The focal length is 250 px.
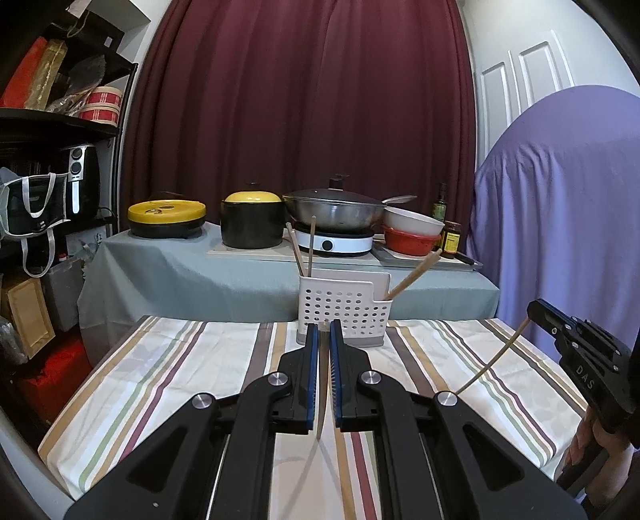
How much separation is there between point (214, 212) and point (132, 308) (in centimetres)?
60.6

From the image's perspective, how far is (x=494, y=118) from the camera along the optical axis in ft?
2.69

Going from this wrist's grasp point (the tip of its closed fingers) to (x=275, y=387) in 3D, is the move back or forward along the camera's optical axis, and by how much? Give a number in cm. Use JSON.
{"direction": "back", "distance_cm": 6.2}

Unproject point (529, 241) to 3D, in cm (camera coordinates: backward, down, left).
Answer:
(-63.3, -9.5, -72.5)

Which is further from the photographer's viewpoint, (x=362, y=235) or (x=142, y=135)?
(x=142, y=135)

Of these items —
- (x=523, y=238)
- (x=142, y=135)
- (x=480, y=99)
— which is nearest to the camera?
(x=523, y=238)

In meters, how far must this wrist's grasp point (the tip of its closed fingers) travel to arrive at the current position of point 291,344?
0.38

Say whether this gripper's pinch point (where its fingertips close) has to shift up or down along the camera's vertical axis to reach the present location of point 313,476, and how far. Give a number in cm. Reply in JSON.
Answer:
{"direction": "down", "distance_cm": 20.5}

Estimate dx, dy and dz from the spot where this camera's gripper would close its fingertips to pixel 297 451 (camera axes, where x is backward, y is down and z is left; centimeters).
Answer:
(-11.1, 19.3, 3.2)

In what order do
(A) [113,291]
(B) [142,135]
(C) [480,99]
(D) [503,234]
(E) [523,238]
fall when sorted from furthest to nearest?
(C) [480,99], (B) [142,135], (D) [503,234], (E) [523,238], (A) [113,291]

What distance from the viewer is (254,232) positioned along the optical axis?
2.333ft

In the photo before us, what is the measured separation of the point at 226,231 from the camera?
0.72m

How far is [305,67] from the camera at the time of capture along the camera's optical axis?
859 millimetres

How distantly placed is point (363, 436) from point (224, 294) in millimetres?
478

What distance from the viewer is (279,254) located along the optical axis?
71.2 cm

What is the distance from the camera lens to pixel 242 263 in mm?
646

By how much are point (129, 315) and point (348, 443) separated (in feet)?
2.29

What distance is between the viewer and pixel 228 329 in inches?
19.82

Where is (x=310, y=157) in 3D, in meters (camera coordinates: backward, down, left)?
(-1.005, -0.495, 0.056)

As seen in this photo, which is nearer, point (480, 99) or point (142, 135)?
point (142, 135)

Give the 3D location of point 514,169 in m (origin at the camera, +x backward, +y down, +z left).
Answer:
(-0.691, -0.394, -0.757)

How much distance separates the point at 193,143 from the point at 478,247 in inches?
54.78

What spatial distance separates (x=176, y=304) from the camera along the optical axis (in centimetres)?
60.6

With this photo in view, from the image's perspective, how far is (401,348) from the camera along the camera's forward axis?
0.49 m

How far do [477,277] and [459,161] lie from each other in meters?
0.55

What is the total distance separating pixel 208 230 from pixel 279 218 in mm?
331

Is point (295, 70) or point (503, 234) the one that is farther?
point (295, 70)
